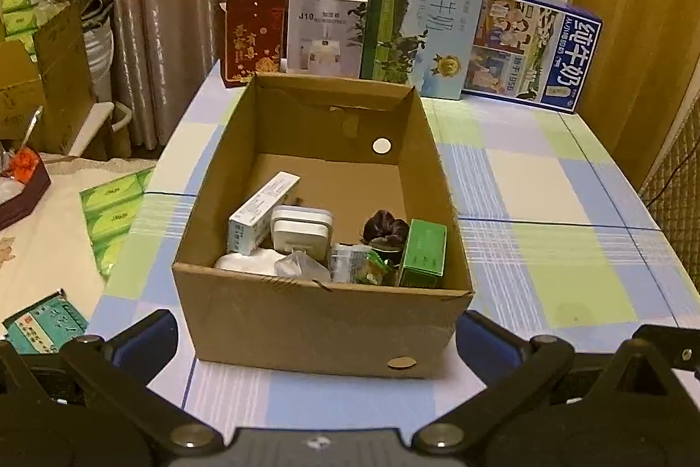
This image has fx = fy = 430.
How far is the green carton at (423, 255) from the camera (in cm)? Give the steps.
Physical size ≈ 3.4 cm
Edges: (403, 251), (445, 260)
Size in the image = √((445 − 403)² + (260 − 251)²) = 43 px
Distance from the camera = focal length × physical size / size in the image = 430 × 3.4 / 43 = 34.0 cm
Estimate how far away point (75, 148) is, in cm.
117.3
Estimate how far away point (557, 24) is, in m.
0.689
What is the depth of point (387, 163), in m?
0.612
